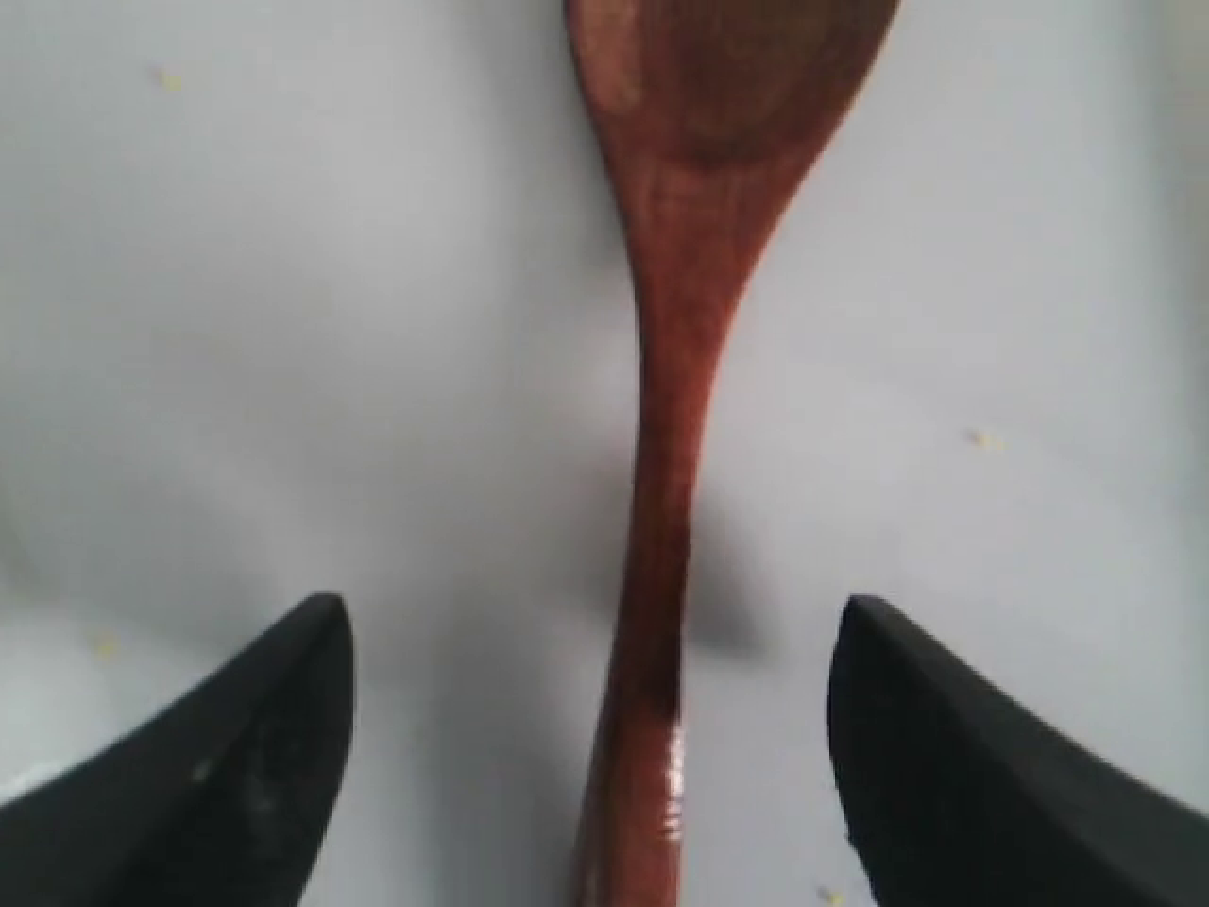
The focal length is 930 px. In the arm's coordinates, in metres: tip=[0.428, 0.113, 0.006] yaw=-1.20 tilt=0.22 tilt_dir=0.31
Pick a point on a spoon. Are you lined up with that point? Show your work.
Spoon: at (715, 99)
Where the gripper would land: (595, 652)
Error right in the picture ≈ 0.012 m
Error up in the picture ≈ 0.070 m
Picture right, in the arm's axes = (cos(yaw), sin(yaw)) = (cos(-1.20), sin(-1.20)) = (0.362, -0.932)
Picture up, in the arm's axes = (-sin(yaw), cos(yaw)) = (0.932, 0.362)
Move = error right × picture right + error up × picture up = 0.012 × (0.362, -0.932) + 0.070 × (0.932, 0.362) = (0.070, 0.014) m
Target = tip + move = (0.428, 0.113) + (0.070, 0.014) = (0.498, 0.127) m
Length of the move = √(0.070² + 0.014²) = 0.071 m
Lined up (within 0.02 m)? 0.071 ≥ 0.02, so no
